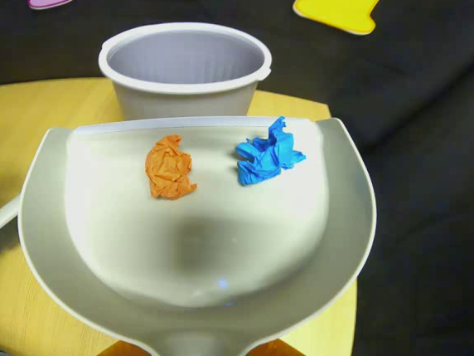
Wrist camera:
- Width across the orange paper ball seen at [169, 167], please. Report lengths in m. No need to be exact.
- 0.03 m.
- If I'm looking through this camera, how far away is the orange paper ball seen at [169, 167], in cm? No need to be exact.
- 18 cm.
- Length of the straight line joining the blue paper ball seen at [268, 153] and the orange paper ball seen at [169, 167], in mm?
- 68 mm.
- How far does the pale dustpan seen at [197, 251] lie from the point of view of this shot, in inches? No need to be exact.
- 7 in.
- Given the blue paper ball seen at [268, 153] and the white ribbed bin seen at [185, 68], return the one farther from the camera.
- The white ribbed bin.
